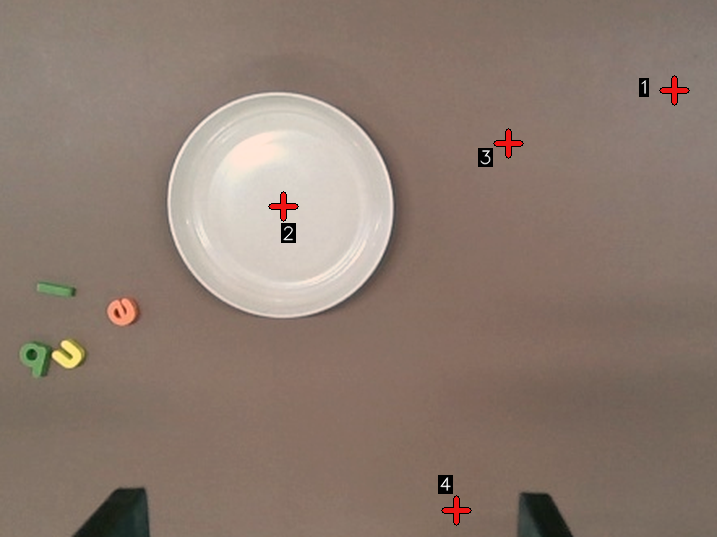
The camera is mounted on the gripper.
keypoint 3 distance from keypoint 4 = 362 mm.
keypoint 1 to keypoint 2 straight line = 368 mm.
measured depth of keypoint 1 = 555 mm.
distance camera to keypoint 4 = 622 mm.
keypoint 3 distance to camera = 567 mm.
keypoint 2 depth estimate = 578 mm.
